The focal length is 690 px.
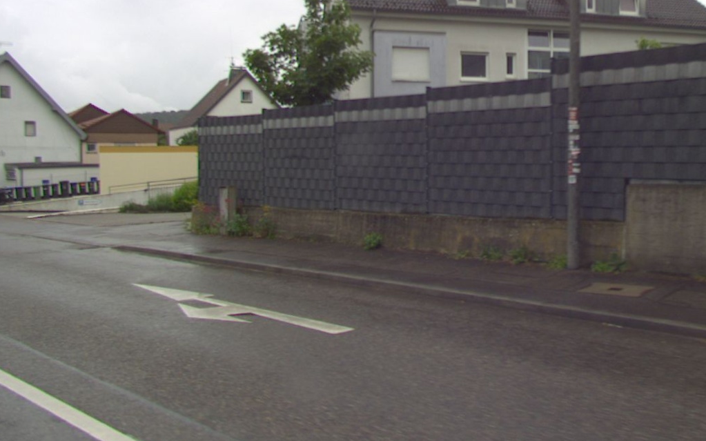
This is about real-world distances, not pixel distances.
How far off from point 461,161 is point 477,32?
1666 centimetres

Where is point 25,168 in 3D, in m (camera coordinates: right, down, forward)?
(-23.42, -3.83, 54.67)

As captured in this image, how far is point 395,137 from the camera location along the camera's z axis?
1193 cm

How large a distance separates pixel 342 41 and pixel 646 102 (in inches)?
360

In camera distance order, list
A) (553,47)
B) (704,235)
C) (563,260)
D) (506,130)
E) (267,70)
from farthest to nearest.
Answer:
(553,47), (267,70), (506,130), (563,260), (704,235)

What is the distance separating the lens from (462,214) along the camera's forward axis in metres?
10.8

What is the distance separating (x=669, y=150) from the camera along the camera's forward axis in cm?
794

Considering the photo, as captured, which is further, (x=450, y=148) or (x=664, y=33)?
(x=664, y=33)

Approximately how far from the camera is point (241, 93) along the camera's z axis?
6562cm

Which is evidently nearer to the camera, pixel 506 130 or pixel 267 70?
pixel 506 130

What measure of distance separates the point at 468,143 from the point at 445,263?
1.85 metres

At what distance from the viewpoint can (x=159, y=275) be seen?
39.7 ft

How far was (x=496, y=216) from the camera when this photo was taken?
10.2 m

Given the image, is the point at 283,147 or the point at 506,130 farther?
the point at 283,147

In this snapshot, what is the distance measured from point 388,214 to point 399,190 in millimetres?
484

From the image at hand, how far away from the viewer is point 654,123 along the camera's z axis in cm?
808

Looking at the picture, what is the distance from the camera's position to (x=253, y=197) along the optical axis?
51.3 ft

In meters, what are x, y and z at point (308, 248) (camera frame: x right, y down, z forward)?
(-0.79, 0.50, 13.53)

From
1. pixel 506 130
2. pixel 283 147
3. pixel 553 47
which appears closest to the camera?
pixel 506 130

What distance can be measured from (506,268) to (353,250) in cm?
370

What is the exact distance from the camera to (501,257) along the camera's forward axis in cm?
998

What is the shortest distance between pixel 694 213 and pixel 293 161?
8493mm

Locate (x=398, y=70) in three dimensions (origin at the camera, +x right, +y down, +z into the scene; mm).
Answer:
(1685, -5396, 25209)
